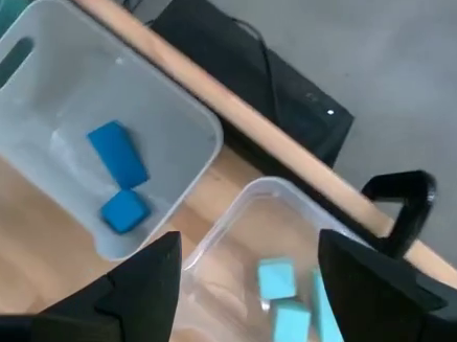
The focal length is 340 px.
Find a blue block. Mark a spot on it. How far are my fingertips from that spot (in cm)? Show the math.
Where the fingertips would meet: pixel (254, 243), depth: about 10.9 cm
Blue block: pixel (109, 138), depth: about 32.0 cm
Ahead = object depth - fingertip depth = 32.0 - 10.9 = 21.1 cm
Right of the fingertips: about -11.7 cm
Down from the fingertips: about -6.4 cm
Distance = sqrt(ahead^2 + right^2 + down^2) = sqrt(21.1^2 + (-11.7)^2 + (-6.4)^2) = 25.0 cm
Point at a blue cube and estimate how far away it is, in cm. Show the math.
Pixel: (291, 311)
Edge pixels: (273, 322), (310, 322)
Apparent size = 310 - 273 = 37 px
Physical size: about 3.2 cm
Depth = focal length * physical size / apparent size = 340 * 3.2 / 37 = 29.4 cm
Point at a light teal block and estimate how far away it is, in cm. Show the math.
Pixel: (274, 269)
Edge pixels: (274, 259), (278, 298)
Apparent size = sqrt((278 - 274)^2 + (298 - 259)^2) = 39 px
Physical size: about 3.5 cm
Depth = focal length * physical size / apparent size = 340 * 3.5 / 39 = 30.5 cm
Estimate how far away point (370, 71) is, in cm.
118.3
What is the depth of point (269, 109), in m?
0.677
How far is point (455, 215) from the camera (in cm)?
115.1
